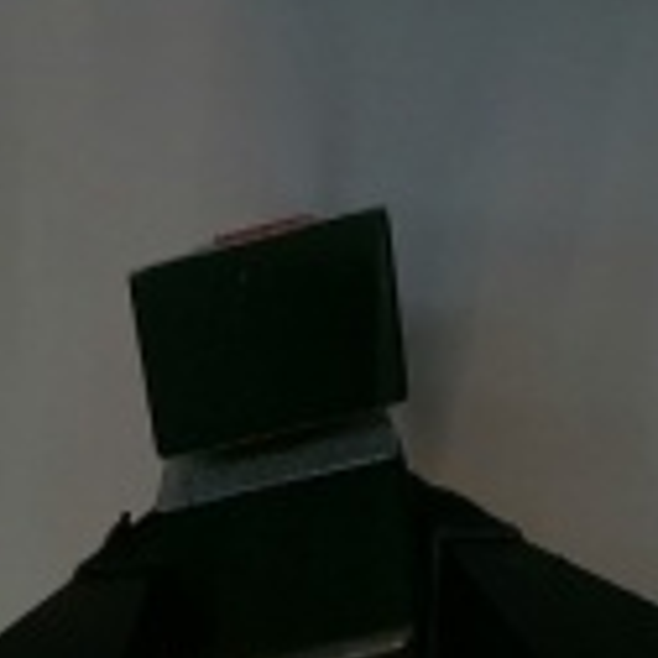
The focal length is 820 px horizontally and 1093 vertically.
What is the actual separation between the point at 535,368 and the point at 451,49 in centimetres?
6.2

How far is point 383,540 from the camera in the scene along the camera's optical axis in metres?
0.11

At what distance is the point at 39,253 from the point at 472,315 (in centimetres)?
12.6

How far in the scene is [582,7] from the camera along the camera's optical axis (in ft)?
0.65

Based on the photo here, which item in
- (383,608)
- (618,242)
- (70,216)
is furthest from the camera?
(70,216)

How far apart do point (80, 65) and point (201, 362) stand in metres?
0.14

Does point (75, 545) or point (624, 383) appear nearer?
point (624, 383)

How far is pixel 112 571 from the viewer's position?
4.21 inches

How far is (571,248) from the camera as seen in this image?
0.668 feet

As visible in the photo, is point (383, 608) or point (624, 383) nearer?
point (383, 608)

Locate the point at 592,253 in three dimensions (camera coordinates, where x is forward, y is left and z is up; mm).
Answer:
(203, -62, 13)

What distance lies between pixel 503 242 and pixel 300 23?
0.07 meters

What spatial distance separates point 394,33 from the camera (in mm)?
209

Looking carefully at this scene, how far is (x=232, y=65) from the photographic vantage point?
0.719 feet

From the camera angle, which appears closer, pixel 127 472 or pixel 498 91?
pixel 498 91

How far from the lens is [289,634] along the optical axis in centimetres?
11.1

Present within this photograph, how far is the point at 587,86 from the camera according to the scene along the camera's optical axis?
0.20 metres

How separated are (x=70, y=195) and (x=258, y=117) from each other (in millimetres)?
59

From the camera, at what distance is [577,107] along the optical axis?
200mm

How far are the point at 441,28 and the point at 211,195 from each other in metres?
0.07

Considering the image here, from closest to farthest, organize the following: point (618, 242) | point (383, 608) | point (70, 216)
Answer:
point (383, 608) < point (618, 242) < point (70, 216)

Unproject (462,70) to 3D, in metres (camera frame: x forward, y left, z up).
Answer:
(0.206, -0.032, 0.046)

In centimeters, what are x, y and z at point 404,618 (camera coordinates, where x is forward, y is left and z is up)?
(11.1, -1.0, -3.0)
